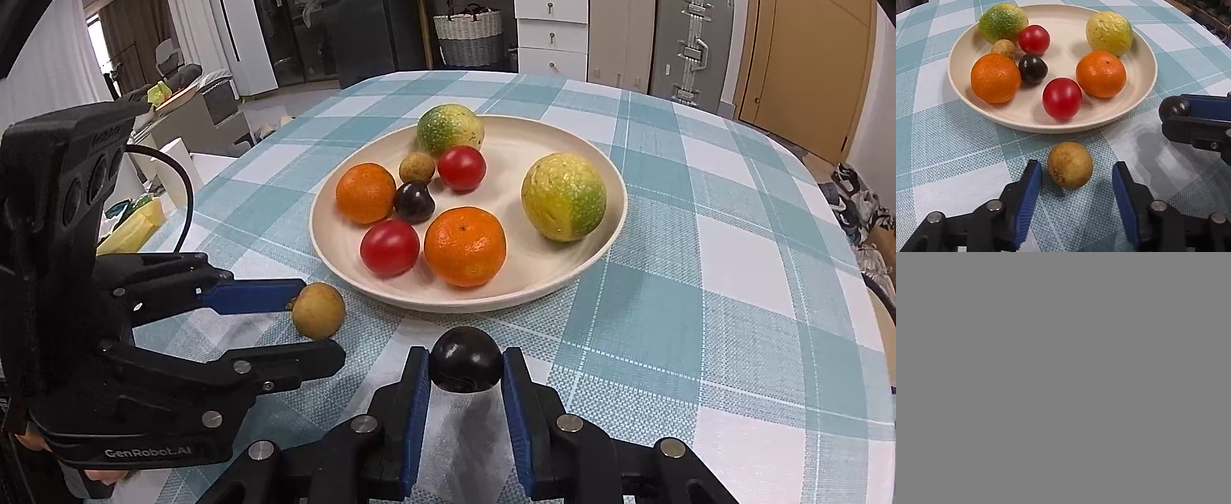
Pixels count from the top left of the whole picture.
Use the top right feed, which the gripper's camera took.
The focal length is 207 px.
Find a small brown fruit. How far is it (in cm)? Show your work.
Pixel: (1070, 169)
Endpoints: (1070, 141), (1070, 189)
Span in pixels = 189 − 141 = 48 px
Actual span ≈ 3.4 cm
Depth = focal length × actual span ÷ span in pixels = 207 × 3.4 ÷ 48 = 14.7 cm
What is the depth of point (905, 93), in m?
0.195
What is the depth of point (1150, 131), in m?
0.199
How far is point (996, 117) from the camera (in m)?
0.150
